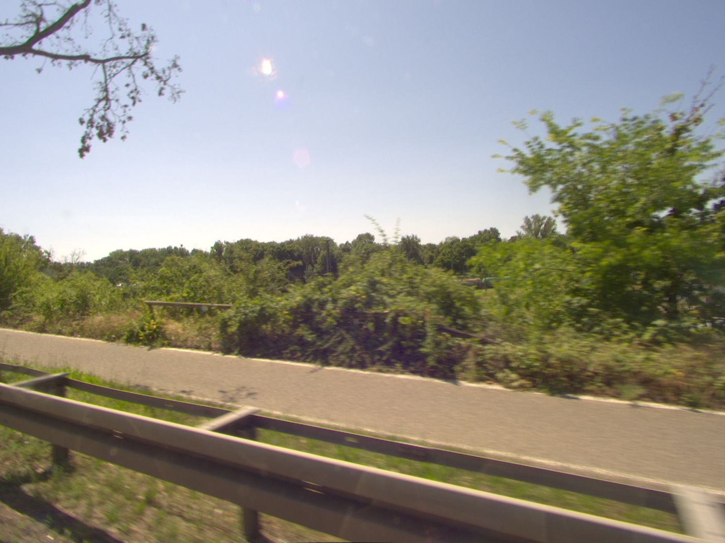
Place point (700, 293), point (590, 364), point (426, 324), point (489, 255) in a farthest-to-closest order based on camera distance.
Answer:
point (700, 293) → point (489, 255) → point (426, 324) → point (590, 364)

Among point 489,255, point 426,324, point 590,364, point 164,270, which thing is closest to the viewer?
point 590,364

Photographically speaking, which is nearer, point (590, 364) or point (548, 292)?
point (590, 364)

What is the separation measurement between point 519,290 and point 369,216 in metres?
2.73

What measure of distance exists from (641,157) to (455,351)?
11.3 ft

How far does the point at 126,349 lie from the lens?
26.1 feet

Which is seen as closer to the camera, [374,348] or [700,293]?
[374,348]

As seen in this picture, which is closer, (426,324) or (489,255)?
(426,324)

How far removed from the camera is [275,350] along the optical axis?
7017 mm

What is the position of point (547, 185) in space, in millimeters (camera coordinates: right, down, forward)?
(2878, -1286, 7106)

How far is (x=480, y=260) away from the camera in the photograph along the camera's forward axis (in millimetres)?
7003

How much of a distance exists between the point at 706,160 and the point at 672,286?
1884 millimetres

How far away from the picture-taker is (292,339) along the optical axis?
6.97 metres

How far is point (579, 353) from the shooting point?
200 inches

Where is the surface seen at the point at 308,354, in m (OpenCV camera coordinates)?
(-0.81, 1.19, 6.60)

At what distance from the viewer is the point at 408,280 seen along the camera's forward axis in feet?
22.6

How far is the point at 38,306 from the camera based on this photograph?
11826 millimetres

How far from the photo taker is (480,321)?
22.0 feet

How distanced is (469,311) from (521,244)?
1286 millimetres

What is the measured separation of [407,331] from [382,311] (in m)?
0.45

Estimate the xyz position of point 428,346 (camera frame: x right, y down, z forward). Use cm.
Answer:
(84, 92, 572)

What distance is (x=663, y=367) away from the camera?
182 inches

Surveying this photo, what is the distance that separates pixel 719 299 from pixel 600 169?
13.0ft
